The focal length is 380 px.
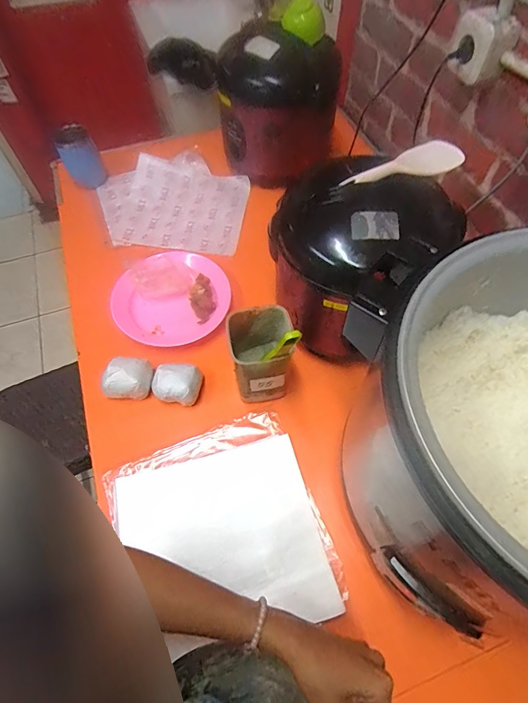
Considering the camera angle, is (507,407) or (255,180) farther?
(255,180)

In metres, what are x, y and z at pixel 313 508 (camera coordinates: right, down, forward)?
(0.074, 0.232, 0.565)

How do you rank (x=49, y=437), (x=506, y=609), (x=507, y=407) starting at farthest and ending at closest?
(x=49, y=437) > (x=507, y=407) > (x=506, y=609)

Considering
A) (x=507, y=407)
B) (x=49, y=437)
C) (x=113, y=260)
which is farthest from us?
(x=49, y=437)

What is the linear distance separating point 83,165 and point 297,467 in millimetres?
936

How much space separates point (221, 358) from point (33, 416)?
2.167ft

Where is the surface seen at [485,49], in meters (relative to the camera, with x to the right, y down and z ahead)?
(0.346, -0.471, 0.595)

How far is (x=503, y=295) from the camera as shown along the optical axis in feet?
1.496

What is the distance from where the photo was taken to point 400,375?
31.2cm

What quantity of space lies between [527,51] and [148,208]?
0.764 m

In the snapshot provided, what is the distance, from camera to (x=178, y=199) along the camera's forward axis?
3.046 ft

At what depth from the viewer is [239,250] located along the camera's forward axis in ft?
2.812

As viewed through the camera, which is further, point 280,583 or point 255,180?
point 255,180

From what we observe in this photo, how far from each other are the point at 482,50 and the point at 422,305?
1.744 feet

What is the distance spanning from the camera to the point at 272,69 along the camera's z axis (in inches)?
31.23

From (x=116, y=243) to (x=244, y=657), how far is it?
787mm

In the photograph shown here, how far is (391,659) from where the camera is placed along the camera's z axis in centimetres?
49.1

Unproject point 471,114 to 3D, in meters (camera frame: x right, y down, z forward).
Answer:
(0.387, -0.444, 0.714)

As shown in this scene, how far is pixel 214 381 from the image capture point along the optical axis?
66.8 cm

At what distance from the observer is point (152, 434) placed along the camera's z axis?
67.9 centimetres

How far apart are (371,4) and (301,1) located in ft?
0.635

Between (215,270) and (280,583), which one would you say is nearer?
(280,583)

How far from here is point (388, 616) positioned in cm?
52.0
